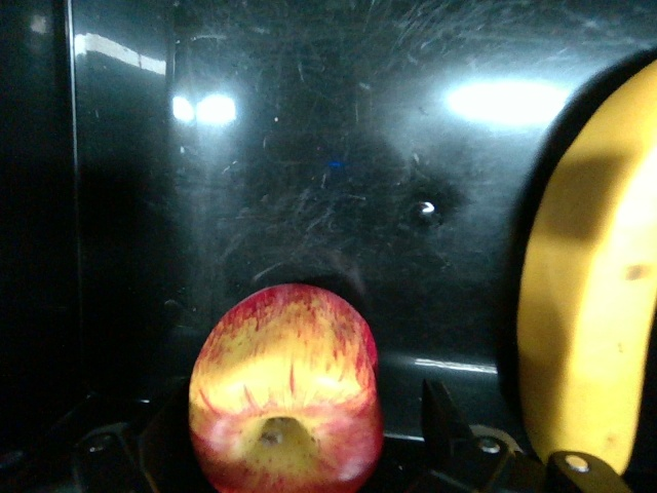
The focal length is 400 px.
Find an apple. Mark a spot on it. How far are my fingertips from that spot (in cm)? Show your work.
Where the fingertips would meet: at (306, 401), depth ≈ 16.4 cm
Apple: at (285, 386), depth ≈ 11.4 cm
Forward = object depth - fingertip depth = 11.4 - 16.4 = -5.0 cm
Right of the fingertips ≈ -0.3 cm
Down from the fingertips ≈ -2.3 cm
Straight-line distance = √(forward² + right² + down²) = √((-5.0)² + (-0.3)² + (-2.3)²) = 5.5 cm
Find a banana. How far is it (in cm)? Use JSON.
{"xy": [590, 309], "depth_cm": 13.2}
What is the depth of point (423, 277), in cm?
17.2
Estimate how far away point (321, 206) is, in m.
0.167
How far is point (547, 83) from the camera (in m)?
0.151
